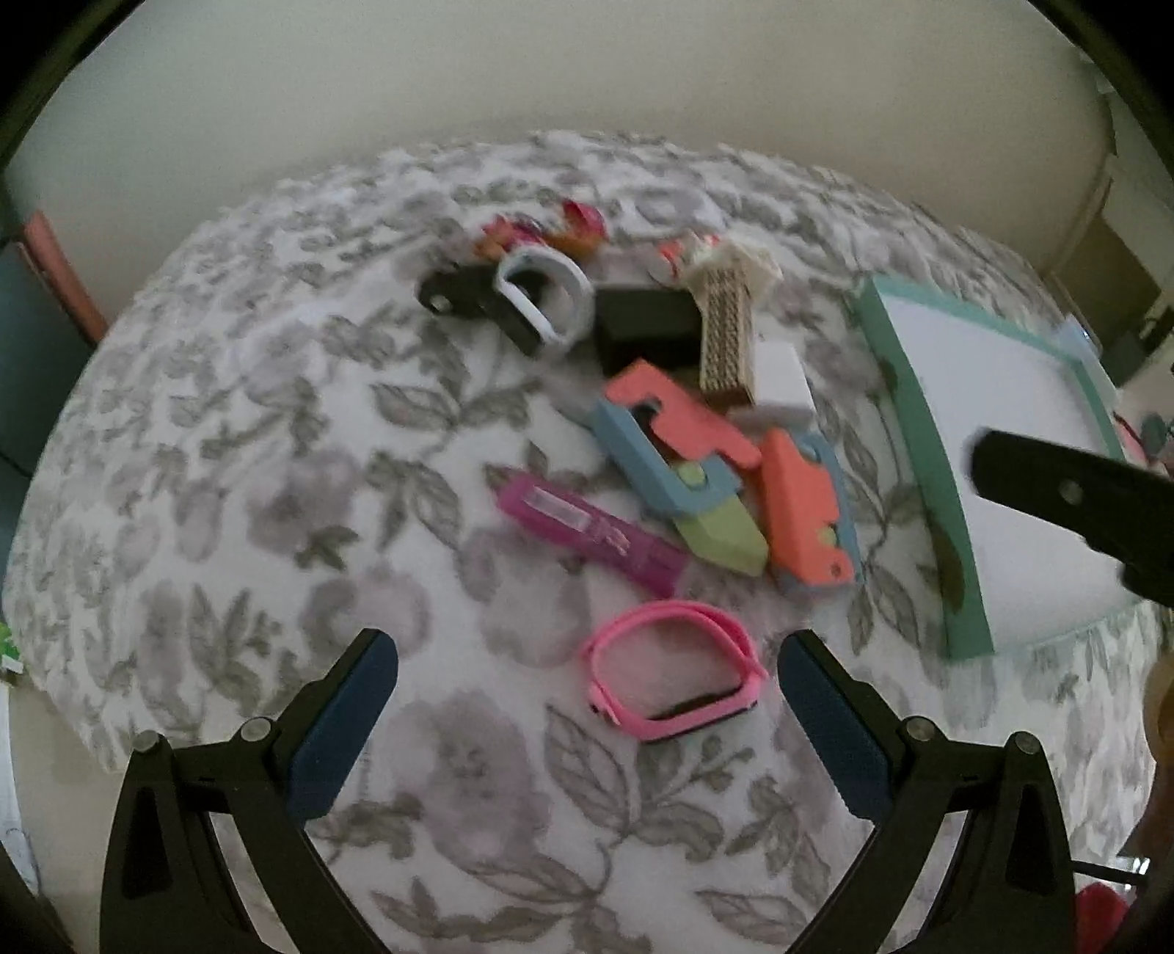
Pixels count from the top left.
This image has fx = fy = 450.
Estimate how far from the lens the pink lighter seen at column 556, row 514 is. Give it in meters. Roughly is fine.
0.18 meters.
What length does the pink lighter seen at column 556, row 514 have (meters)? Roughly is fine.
0.08 meters.
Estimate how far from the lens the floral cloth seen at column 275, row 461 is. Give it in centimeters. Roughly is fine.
21 centimeters.
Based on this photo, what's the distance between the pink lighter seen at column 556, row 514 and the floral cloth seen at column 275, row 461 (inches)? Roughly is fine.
6 inches.
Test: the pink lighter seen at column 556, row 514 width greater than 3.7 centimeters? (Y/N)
N.
